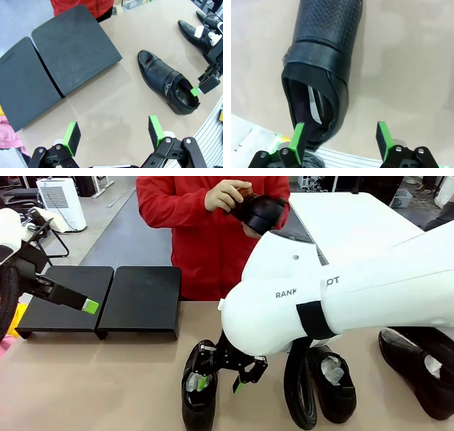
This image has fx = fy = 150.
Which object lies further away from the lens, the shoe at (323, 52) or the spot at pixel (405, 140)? the spot at pixel (405, 140)
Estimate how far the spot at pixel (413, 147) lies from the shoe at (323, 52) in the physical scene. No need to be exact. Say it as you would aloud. ten inches
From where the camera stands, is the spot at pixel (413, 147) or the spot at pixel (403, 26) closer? the spot at pixel (403, 26)
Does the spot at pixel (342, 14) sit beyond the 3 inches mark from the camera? yes
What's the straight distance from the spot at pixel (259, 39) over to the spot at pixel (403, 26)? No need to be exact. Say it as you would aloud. ten inches
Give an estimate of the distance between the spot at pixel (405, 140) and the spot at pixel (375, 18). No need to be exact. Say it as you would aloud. eight inches
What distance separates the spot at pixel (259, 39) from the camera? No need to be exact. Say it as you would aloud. ten inches
